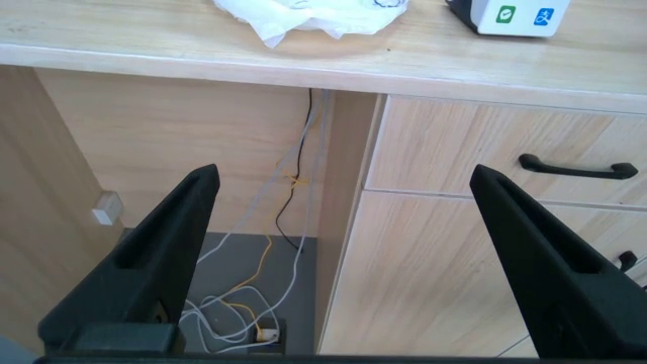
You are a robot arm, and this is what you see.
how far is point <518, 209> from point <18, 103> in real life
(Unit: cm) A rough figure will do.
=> Estimated: 104 cm.
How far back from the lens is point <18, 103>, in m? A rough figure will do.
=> Estimated at 0.78 m.
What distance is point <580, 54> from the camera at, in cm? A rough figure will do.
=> 34 cm from the camera.
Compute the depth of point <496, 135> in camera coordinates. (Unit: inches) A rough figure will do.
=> Close to 14 in.
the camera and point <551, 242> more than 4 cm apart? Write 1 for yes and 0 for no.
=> 1
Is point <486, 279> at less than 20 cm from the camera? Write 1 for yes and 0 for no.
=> 0
